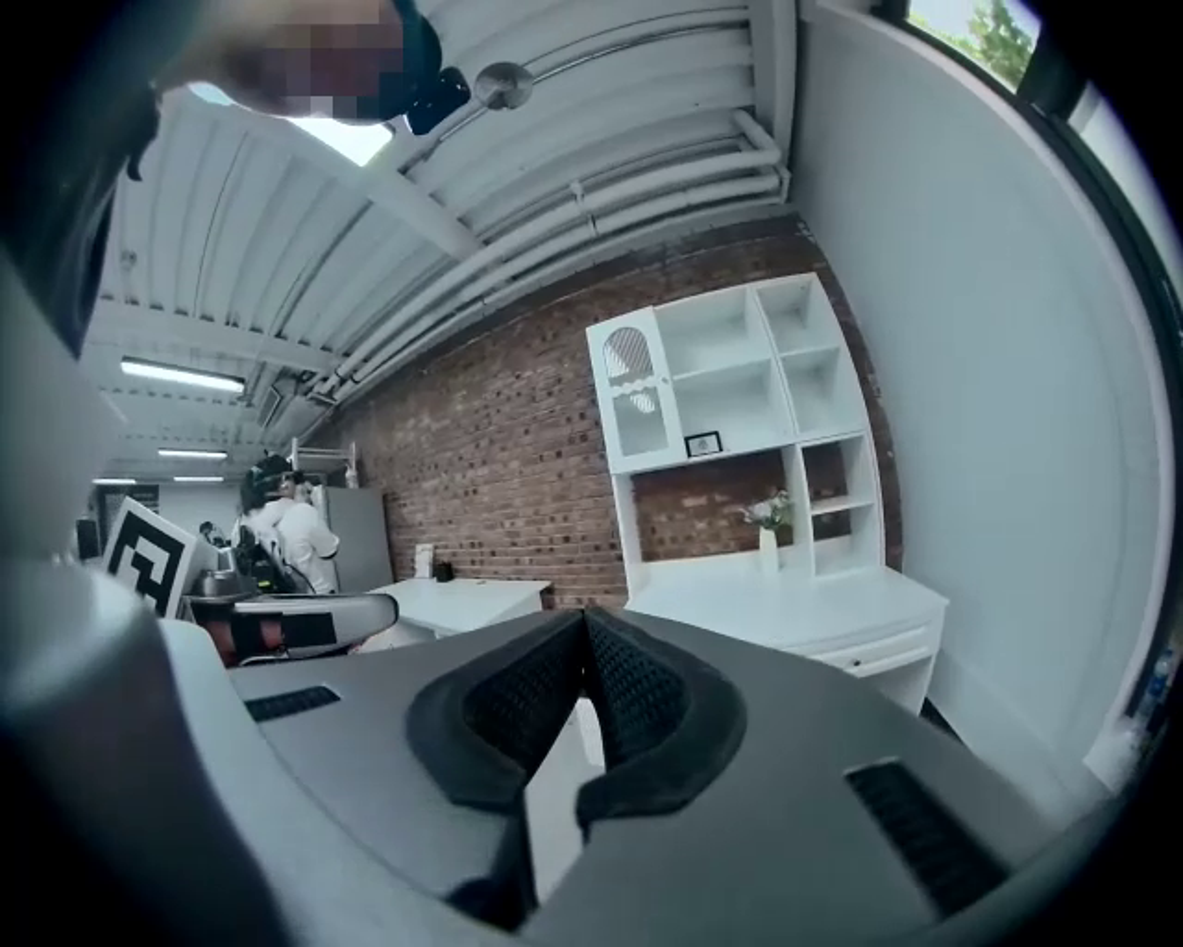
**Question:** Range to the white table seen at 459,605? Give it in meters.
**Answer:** 1.228 meters

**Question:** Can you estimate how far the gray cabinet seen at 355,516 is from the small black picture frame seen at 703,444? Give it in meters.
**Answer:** 2.455 meters

